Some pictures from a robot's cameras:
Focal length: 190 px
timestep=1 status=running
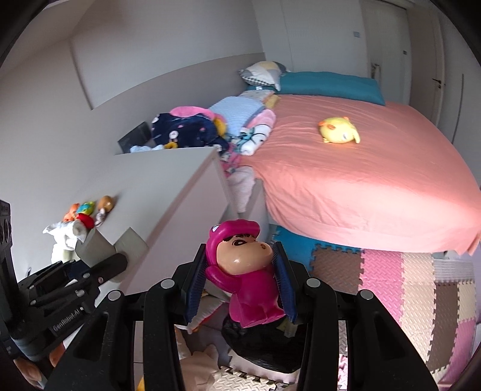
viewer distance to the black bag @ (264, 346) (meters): 0.550
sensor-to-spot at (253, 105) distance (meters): 1.005
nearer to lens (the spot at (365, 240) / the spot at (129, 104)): spot at (129, 104)
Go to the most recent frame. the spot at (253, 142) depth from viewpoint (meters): 0.843
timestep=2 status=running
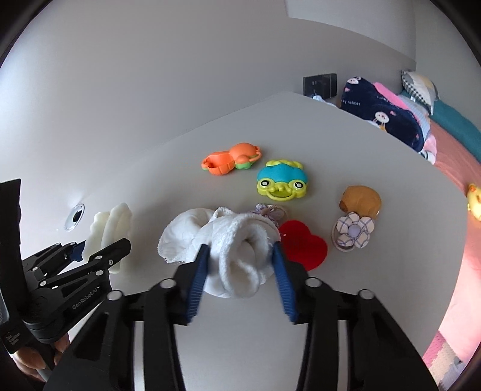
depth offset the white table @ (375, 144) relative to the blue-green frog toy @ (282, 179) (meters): 0.057
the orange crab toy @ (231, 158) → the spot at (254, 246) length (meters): 0.140
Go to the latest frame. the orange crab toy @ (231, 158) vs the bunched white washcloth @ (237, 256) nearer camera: bunched white washcloth
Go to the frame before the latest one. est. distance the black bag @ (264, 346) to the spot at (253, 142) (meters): 0.892
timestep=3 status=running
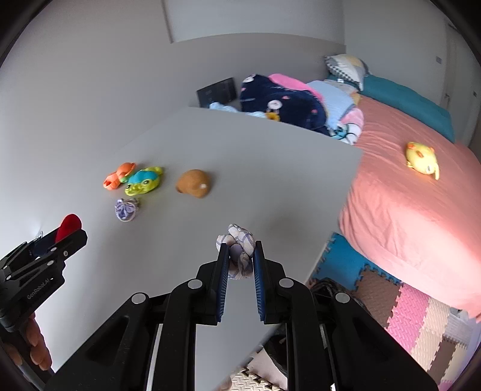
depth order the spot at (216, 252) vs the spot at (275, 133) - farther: spot at (275, 133)
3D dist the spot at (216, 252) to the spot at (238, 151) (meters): 0.176
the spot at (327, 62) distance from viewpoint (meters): 1.118
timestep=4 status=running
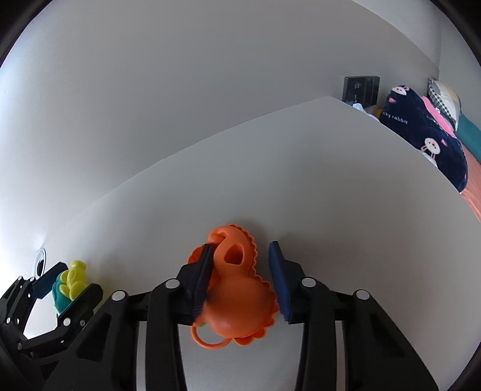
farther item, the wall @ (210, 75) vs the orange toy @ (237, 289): wall
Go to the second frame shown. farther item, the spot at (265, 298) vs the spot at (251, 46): spot at (251, 46)
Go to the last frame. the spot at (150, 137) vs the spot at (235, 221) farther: spot at (150, 137)
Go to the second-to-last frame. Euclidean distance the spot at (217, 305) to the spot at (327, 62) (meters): 1.803
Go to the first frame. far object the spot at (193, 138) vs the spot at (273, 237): spot at (273, 237)
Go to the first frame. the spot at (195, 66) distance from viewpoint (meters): 0.922
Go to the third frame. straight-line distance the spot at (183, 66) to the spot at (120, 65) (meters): 0.194
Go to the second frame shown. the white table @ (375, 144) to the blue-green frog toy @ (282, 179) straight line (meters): 0.208
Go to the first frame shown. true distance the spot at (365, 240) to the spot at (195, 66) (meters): 1.418
